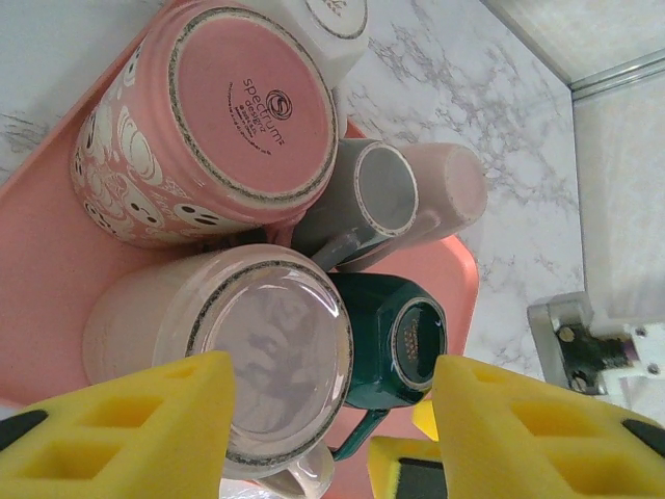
Say whether the pink patterned mug @ (x=223, y=113) sits closer to the lens than the white cup @ (x=333, y=16) does. Format: JSON
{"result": true}

Is the camera closer to the pale pink mug @ (x=452, y=187) than to the spot at pixel (x=165, y=111)? Format: JSON
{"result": false}

Depth-wise, how much farther is the spot at pixel (x=581, y=160) than the grey mug @ (x=374, y=193)? In mm, please. Format: JSON
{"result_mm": 597}

How far away from the viewer does the spot at pixel (x=418, y=384) sit? In mm, please. Format: JSON
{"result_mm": 203}

